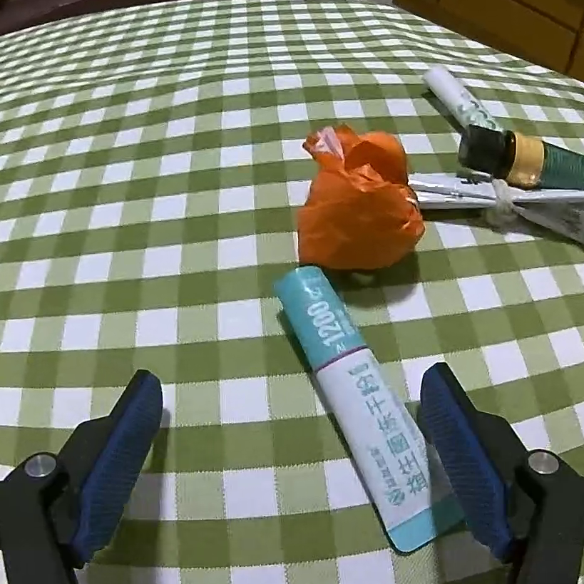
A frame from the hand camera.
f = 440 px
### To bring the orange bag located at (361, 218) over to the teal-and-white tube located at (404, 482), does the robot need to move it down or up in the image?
down

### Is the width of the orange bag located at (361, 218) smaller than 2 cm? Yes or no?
no

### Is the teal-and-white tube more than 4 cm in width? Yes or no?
no

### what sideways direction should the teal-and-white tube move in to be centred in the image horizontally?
left

